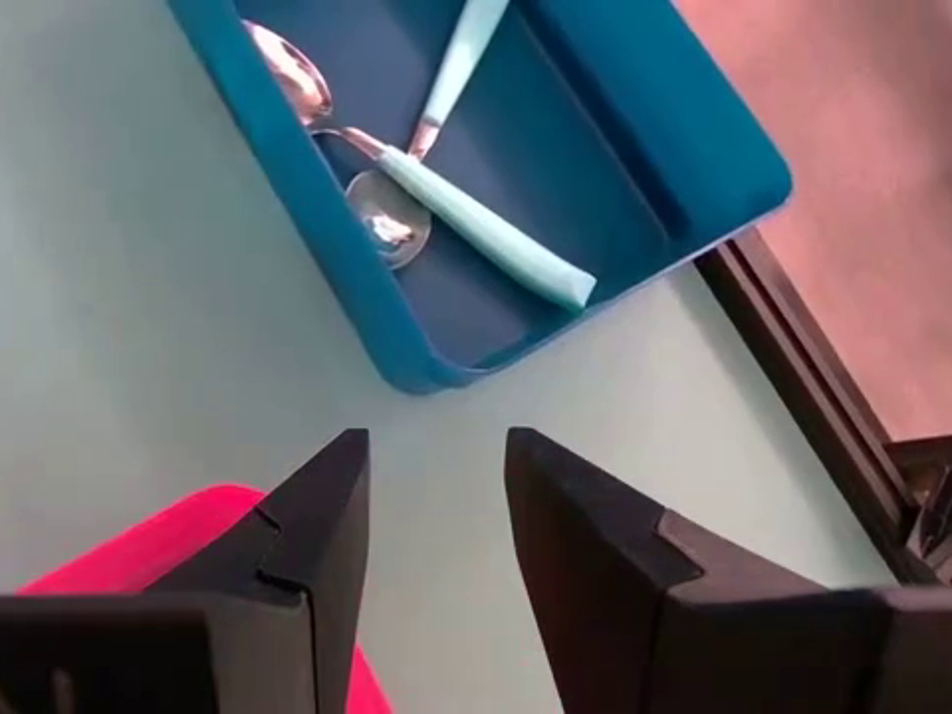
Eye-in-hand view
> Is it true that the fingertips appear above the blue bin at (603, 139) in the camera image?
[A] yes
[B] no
[B] no
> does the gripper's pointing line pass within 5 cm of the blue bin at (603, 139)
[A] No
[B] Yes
[A] No
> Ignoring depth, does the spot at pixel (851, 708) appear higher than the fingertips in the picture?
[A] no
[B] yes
[A] no
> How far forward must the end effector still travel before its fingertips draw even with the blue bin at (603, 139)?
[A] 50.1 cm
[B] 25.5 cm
[B] 25.5 cm
